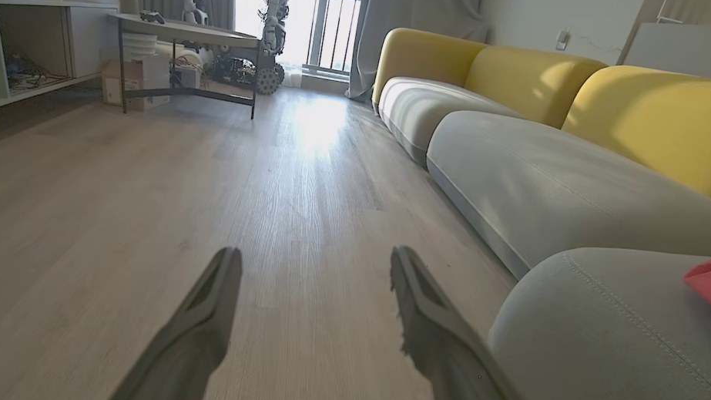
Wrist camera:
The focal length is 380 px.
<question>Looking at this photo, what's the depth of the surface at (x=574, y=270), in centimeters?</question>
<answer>57.7cm</answer>
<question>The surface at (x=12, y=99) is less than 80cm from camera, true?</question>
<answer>no</answer>
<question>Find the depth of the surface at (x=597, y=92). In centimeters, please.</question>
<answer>164.7cm</answer>
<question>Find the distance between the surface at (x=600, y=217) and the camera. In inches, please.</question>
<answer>33.6in</answer>
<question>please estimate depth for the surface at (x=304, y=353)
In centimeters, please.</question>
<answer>72.2cm</answer>
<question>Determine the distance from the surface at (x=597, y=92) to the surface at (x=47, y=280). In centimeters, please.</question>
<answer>199.2cm</answer>
